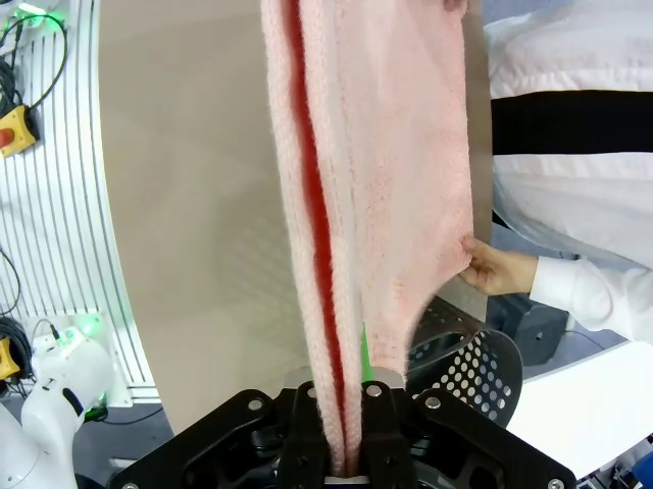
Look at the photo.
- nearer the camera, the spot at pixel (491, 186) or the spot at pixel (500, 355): the spot at pixel (500, 355)
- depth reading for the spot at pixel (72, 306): 64.6 centimeters
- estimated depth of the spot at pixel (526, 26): 42.0 centimeters
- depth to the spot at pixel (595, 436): 84.4 centimeters
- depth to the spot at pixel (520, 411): 72.0 centimeters
